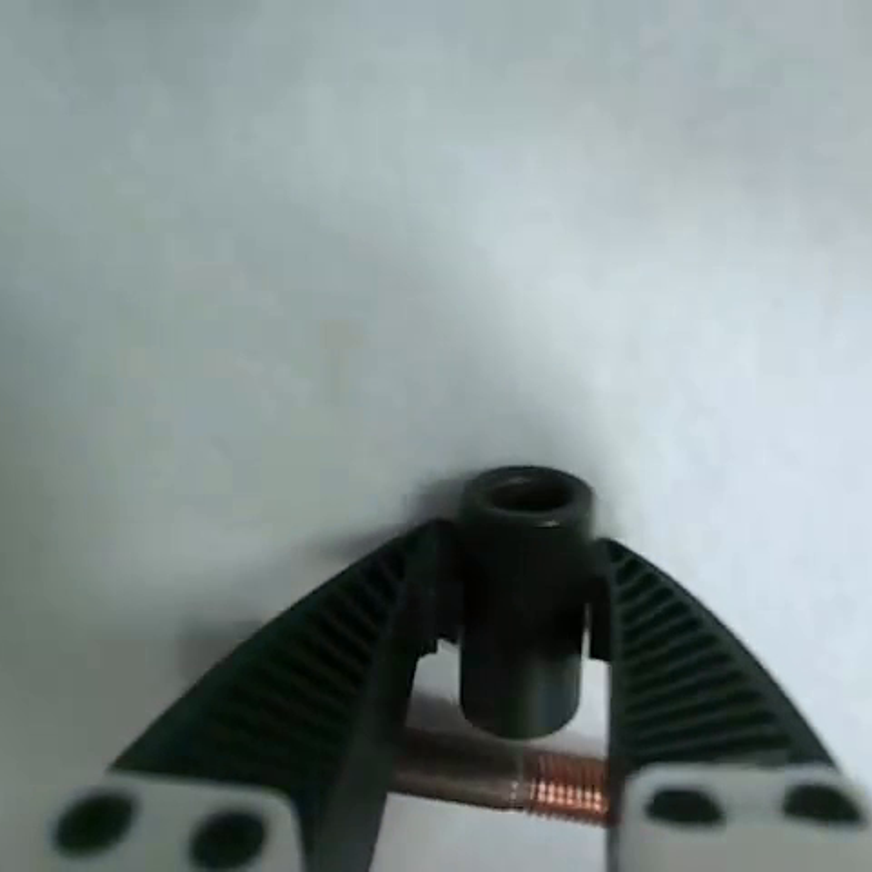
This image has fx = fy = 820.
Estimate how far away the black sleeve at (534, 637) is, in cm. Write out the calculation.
Physical span ~ 4.2 cm
Edge pixels: (531, 465), (536, 736)
Span in the image = sqrt((536 - 531)**2 + (736 - 465)**2) = 271 px
Distance from the camera = focal length * physical span / span in the image = 820 * 4.2 / 271 = 12.7 cm
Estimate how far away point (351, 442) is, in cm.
13.3
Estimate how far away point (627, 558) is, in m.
0.12
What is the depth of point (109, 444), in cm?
13.2
